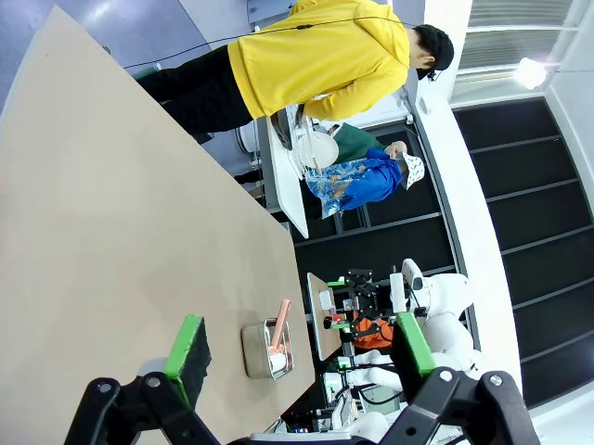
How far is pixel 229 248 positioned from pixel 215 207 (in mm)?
94

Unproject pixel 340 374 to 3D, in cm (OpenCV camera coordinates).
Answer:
(29.5, 98.6, 211.1)

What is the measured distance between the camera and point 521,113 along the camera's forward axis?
359.5 cm

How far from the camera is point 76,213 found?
29.7 centimetres

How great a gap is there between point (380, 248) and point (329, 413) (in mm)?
2271

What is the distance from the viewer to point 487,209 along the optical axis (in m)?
3.461

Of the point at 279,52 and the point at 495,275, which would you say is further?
the point at 495,275

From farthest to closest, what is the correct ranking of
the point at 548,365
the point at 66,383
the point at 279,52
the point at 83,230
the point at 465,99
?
the point at 465,99 > the point at 548,365 > the point at 279,52 > the point at 83,230 > the point at 66,383

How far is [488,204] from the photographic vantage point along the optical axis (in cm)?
354.0

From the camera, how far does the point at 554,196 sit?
3.323 m

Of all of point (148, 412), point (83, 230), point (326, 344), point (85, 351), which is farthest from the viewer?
point (326, 344)

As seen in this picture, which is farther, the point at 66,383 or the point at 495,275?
the point at 495,275

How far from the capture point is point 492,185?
3551 millimetres

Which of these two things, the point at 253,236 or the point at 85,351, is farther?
the point at 253,236

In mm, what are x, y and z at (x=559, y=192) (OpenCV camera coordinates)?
(3298, -440, 3311)

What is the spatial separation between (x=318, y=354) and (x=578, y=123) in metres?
4.082

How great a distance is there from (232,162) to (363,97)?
1973mm

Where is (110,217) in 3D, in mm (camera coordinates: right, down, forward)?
(-216, -12, 353)

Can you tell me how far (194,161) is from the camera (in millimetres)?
606

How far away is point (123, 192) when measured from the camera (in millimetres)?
384

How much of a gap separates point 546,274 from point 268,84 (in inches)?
151.33

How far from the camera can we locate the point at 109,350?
30.0 cm

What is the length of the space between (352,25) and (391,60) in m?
0.200
